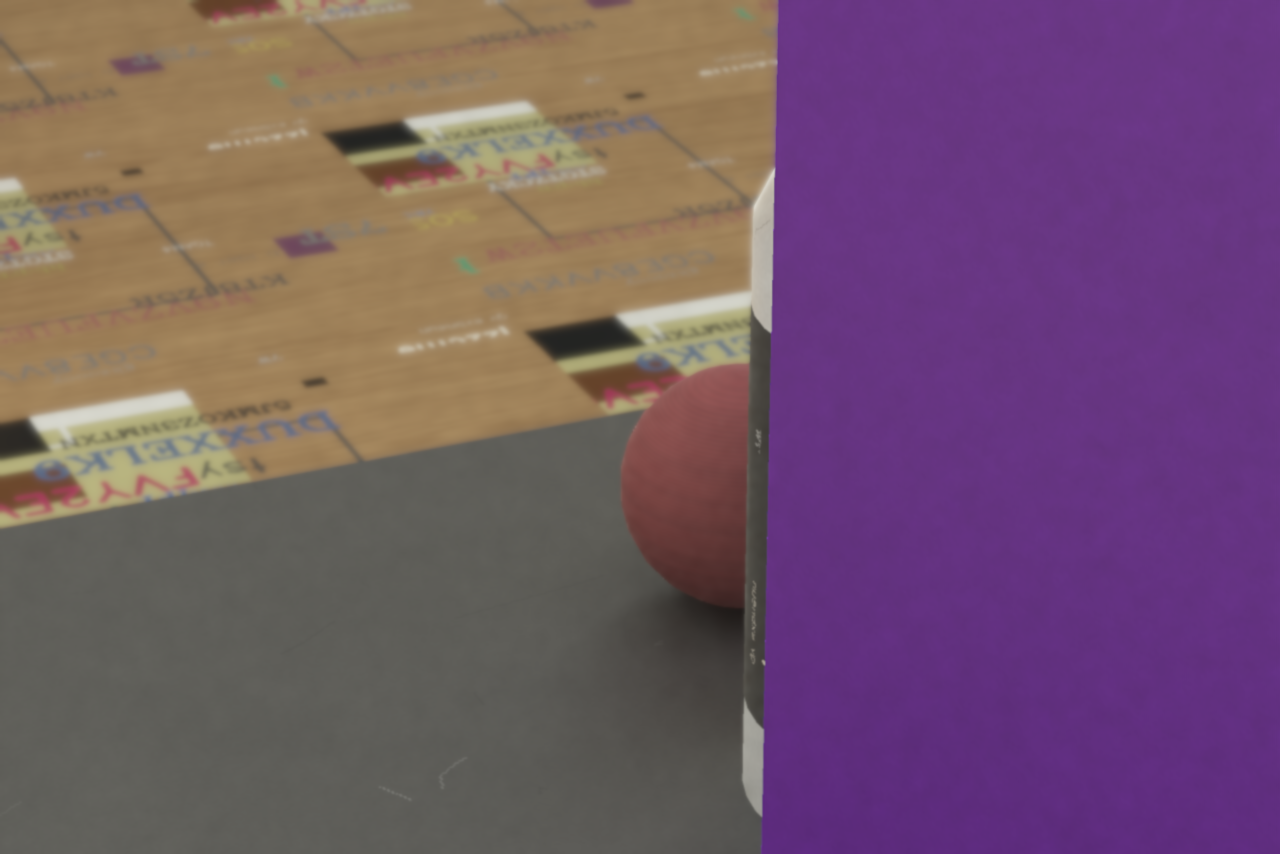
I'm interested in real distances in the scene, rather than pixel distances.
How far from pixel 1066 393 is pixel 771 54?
100.04 inches

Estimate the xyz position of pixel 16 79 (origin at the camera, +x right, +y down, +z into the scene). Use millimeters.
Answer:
(-482, -269, 2876)

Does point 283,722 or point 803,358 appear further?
point 283,722

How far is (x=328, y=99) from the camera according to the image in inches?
111.73

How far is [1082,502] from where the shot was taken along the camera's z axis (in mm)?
412

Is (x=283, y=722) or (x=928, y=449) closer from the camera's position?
(x=928, y=449)

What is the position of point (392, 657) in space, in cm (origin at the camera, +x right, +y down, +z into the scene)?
(-3.9, 3.7, 59.3)

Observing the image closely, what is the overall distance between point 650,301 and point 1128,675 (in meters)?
2.076

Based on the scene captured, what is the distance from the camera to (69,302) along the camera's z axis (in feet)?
8.153

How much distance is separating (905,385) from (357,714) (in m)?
0.178

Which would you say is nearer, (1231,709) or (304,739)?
(1231,709)

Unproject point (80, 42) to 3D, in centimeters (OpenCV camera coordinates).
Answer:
(-44.4, -30.5, 295.4)

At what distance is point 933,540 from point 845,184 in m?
0.043

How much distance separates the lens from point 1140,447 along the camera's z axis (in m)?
0.405

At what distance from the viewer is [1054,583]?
419 millimetres

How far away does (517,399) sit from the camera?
2.348m

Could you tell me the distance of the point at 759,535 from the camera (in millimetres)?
532

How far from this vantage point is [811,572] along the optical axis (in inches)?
17.35

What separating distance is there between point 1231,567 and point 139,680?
23.4 cm

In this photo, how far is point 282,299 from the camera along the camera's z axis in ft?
8.171

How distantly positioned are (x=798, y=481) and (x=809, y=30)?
0.056m
